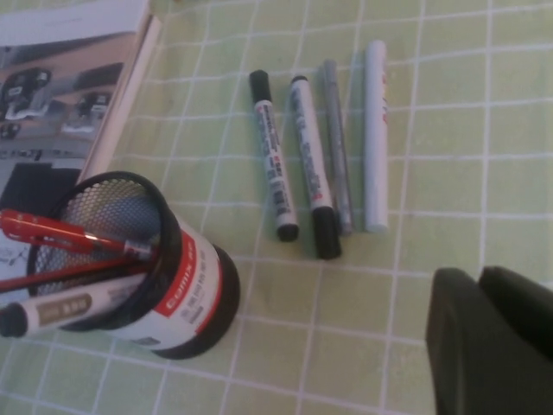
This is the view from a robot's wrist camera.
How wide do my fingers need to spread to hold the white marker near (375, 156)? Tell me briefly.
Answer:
Around 0.014 m across.
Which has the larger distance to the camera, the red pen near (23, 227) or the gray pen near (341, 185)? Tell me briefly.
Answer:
The gray pen, I'd say.
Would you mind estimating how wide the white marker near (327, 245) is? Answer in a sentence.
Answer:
That'd be about 0.014 m.
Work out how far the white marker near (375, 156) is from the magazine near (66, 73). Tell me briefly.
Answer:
About 0.306 m.
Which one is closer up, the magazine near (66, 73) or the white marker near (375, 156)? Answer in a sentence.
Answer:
It's the white marker.
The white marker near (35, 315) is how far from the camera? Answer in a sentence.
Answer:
That's 0.237 m.
